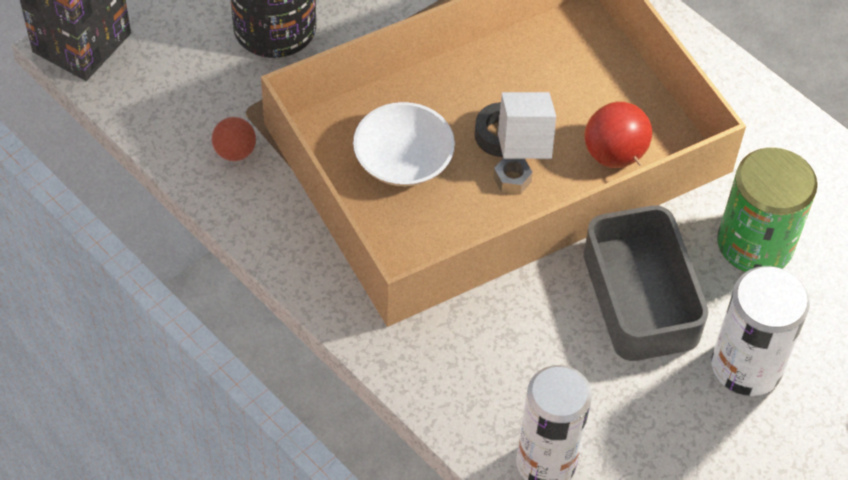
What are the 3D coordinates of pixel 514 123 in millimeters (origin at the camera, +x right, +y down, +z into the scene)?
(85, -109, 1688)

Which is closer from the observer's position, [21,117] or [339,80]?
[339,80]

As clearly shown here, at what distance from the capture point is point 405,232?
1706mm

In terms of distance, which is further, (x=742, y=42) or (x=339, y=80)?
(x=742, y=42)

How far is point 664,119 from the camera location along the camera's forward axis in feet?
5.864

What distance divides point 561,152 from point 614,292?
0.165 metres

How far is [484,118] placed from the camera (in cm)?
175.8

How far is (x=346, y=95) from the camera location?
1.792m

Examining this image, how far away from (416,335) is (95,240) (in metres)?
0.531

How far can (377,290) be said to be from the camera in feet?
5.355

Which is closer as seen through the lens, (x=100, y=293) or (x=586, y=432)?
(x=100, y=293)

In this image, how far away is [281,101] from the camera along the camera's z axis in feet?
5.746

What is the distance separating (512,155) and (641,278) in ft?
0.550

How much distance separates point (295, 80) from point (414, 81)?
0.437ft

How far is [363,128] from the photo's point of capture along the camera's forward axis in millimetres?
1744

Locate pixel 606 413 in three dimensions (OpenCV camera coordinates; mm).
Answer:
(163, 155, 1611)

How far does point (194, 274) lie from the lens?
262.9cm
